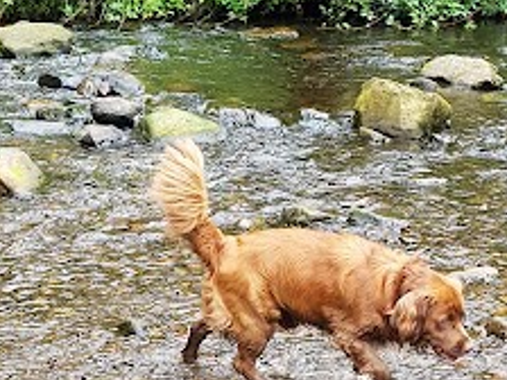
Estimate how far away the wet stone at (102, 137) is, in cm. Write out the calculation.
Opposite edges: (77, 137), (126, 137)
Real size: about 41.3 cm
Size in the image = 126 - 77 = 49 px
Focal length: about 1250 px
Distance = focal length * real size / size in the image = 1250 * 41.3 / 49 = 1053.6 cm
